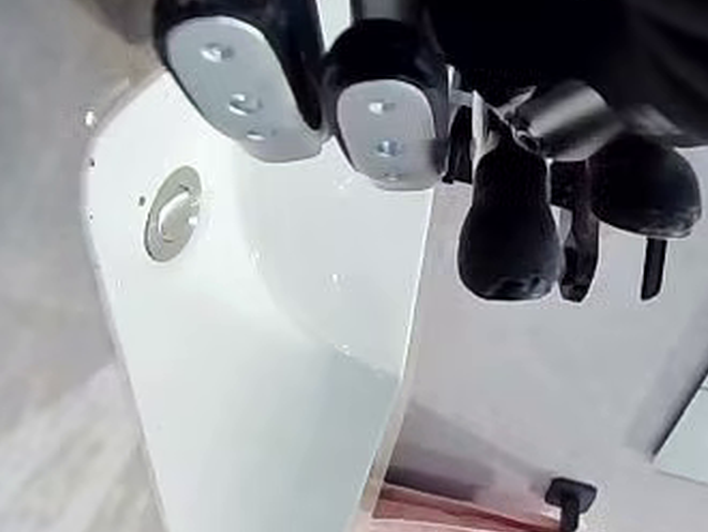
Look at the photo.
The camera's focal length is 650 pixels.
Q1. Say the depth of the point at (129, 157). Answer in metres. A rough figure will do.
A1. roughly 0.13 meters

Q2. For this image, is the camera closer to the point at (586, 515) or not, when compared with the point at (7, 215)? Reply YES or NO.
A2. NO

Q3. How far back from the lens is the point at (129, 503) in metres? A rough figure will do.
A3. roughly 0.16 meters

Q4. What is the distance between the camera and the point at (82, 179) in metres? A rough figure will do.
A4. roughly 0.11 meters

Q5. Which of the point at (20, 16) and the point at (24, 312) is the camera farther from?
A5. the point at (24, 312)

